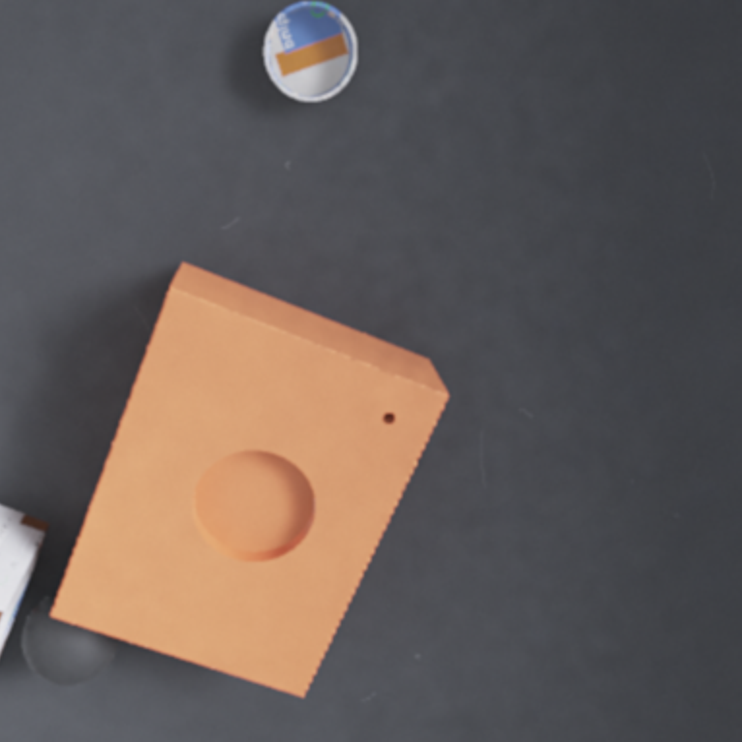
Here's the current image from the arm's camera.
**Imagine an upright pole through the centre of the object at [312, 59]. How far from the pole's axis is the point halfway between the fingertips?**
~118 mm

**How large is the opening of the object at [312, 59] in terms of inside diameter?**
~30 mm

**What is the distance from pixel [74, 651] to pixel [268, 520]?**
~98 mm

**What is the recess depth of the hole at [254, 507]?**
~8 mm

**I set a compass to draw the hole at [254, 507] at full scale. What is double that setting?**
~46 mm

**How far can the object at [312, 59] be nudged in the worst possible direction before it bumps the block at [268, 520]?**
~73 mm

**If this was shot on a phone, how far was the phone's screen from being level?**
~18 degrees

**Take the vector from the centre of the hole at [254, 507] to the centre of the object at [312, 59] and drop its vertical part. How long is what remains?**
~161 mm

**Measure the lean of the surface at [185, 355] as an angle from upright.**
~90 degrees

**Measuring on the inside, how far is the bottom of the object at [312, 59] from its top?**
~11 mm

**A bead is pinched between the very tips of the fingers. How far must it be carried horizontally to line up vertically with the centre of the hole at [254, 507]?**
~49 mm

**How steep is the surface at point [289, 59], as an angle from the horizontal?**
~0 degrees

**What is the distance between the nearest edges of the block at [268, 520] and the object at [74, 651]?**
~5 mm

